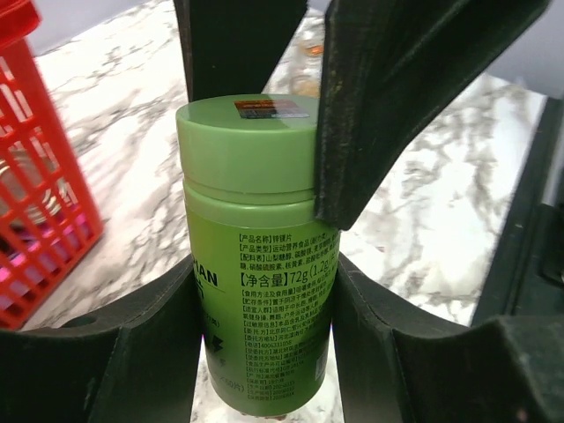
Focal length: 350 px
From the viewpoint of this photo, the surface at (92, 248) is thirty-six centimetres away.
Of the surface at (389, 14) and the surface at (95, 157), the camera is farther from the surface at (95, 157).
The depth of the surface at (192, 213) is nine centimetres.
The camera's distance to the surface at (25, 140) comes out to twenty-three centimetres.
In this image, the depth of the surface at (249, 397) is roughly twelve centimetres.
From where the picture was taken, the surface at (479, 96) is about fifty-four centimetres away.
distance from the surface at (192, 213) to the surface at (95, 157) is roughly forty centimetres
